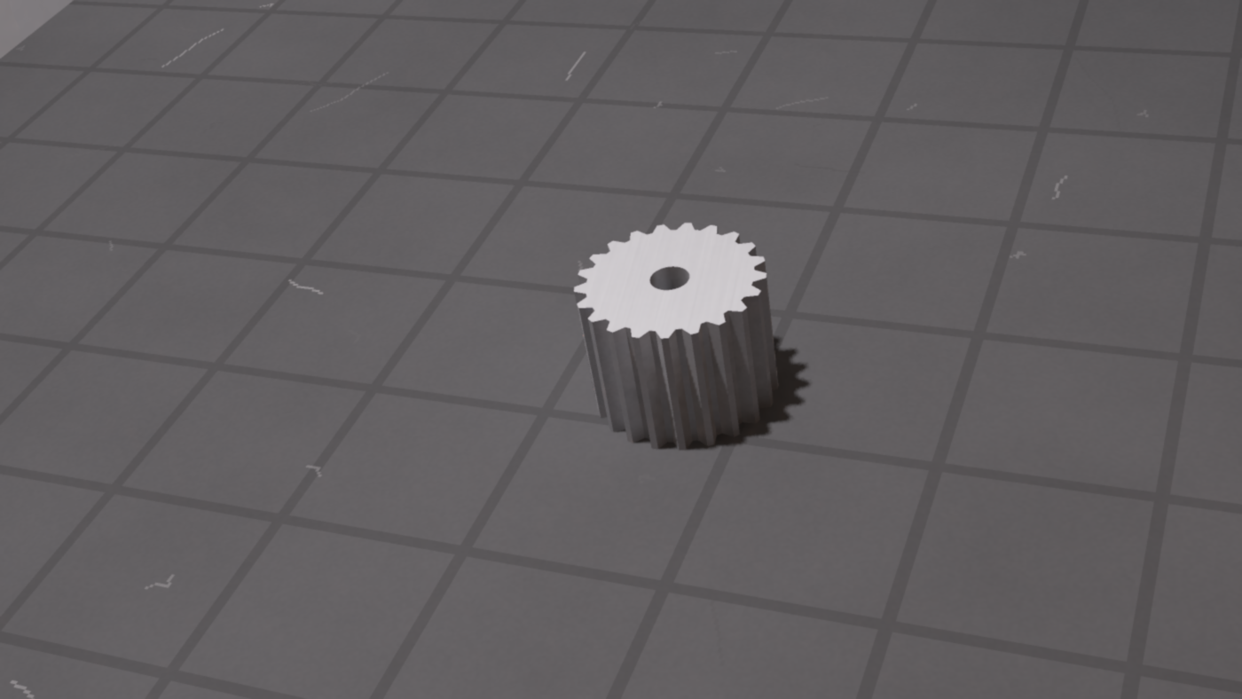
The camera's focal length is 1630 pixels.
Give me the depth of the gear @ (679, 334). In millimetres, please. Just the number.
232
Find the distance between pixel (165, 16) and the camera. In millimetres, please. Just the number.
393
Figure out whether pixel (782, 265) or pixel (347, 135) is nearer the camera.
pixel (782, 265)
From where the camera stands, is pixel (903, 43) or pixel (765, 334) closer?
pixel (765, 334)
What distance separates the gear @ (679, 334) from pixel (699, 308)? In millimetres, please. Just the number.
5
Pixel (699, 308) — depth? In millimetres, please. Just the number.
235
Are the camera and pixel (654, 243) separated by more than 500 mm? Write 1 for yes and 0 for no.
0
